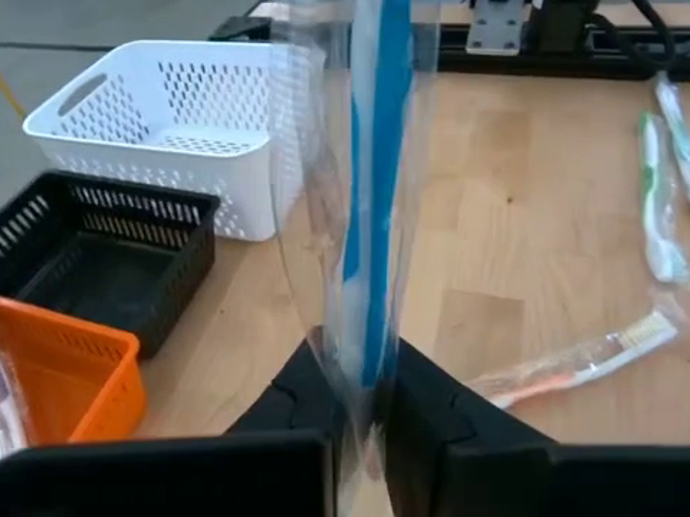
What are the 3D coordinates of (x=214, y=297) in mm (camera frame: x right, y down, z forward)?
(-88, 27, 309)

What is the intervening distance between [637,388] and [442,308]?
10.8 cm

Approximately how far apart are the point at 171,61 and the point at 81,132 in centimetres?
10.2

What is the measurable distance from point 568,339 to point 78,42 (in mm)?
3453

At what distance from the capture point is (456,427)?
63 mm

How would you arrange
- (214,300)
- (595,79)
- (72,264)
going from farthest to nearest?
(595,79), (72,264), (214,300)

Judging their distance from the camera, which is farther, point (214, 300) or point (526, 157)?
point (526, 157)

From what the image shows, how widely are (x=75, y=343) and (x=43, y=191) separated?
5.95 inches

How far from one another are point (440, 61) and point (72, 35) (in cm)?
332.9

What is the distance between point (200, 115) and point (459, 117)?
0.240 metres

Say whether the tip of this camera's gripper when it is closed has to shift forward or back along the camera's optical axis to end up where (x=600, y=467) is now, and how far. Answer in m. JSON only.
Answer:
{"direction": "back", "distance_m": 0.073}

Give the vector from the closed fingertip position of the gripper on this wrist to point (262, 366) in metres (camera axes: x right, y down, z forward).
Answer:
(-0.051, 0.044, 0.162)

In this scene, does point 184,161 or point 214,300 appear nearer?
point 184,161

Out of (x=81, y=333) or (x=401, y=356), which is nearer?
(x=401, y=356)

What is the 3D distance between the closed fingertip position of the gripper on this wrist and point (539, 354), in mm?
194

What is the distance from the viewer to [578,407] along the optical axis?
247 millimetres

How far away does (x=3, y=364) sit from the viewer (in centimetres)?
22.9

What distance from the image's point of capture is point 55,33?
2.964 meters

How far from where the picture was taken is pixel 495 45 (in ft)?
1.552

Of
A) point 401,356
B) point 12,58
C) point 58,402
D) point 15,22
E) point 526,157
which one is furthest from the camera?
point 15,22

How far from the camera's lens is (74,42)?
9.324 ft

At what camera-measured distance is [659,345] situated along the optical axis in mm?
268

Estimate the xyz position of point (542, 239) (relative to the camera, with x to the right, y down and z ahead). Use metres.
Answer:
(0.134, -0.013, 0.327)

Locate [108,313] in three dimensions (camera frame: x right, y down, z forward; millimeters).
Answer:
(-163, 38, 308)

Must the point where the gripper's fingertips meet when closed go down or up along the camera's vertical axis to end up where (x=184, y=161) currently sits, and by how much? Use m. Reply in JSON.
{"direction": "up", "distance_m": 0.081}

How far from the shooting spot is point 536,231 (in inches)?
13.05

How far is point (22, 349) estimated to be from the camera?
0.265 metres
